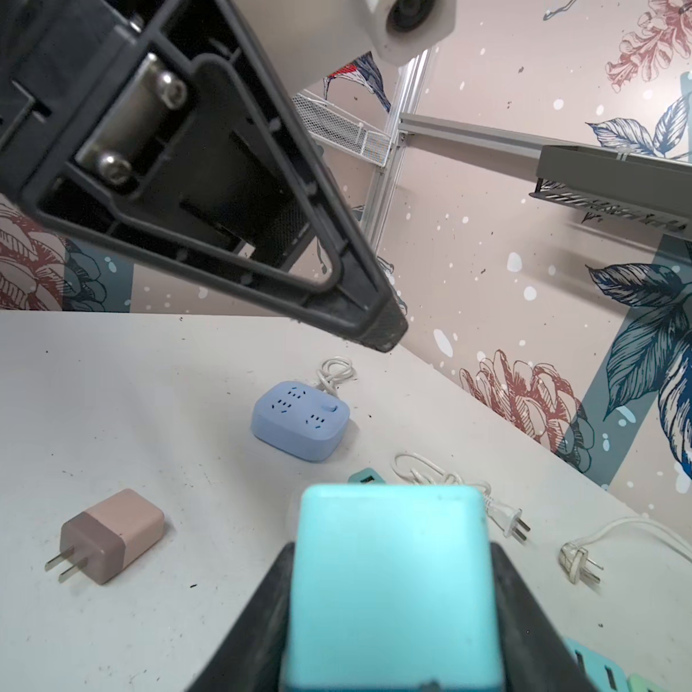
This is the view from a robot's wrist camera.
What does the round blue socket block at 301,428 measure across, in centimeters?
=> Around 10.3 cm across.
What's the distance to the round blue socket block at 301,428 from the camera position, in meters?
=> Close to 0.415 m.
